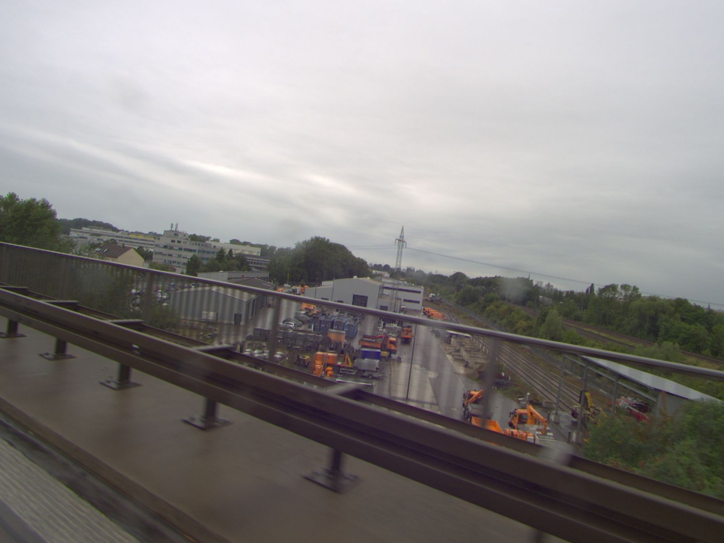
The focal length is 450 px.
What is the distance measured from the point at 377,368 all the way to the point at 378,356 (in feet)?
19.8

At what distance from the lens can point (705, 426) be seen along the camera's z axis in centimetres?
1886

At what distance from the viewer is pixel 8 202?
2216 inches

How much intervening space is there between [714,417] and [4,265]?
2585cm

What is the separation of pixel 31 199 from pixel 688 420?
222ft

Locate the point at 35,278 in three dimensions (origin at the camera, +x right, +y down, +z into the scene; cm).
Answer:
(-548, 12, 788)

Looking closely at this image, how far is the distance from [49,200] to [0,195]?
5188 millimetres

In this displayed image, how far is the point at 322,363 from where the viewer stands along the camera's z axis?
61651 mm

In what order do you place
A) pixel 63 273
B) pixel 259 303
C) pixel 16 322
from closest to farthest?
pixel 259 303 < pixel 16 322 < pixel 63 273

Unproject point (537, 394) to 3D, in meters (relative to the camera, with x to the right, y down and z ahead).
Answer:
(26.63, 17.85, 65.51)

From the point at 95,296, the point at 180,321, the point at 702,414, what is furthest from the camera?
the point at 702,414

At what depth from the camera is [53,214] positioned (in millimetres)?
58491

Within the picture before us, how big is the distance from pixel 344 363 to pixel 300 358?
722 centimetres

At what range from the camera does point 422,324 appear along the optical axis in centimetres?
362

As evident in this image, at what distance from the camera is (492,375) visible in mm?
69601

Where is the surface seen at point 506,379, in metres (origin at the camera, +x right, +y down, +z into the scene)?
(22.75, 16.33, 68.55)

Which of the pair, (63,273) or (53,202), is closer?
(63,273)

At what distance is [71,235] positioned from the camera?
75485 mm

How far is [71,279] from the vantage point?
7159 mm

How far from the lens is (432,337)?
3.57 m

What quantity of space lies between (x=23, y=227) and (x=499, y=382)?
6645cm

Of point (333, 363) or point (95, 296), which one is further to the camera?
point (333, 363)
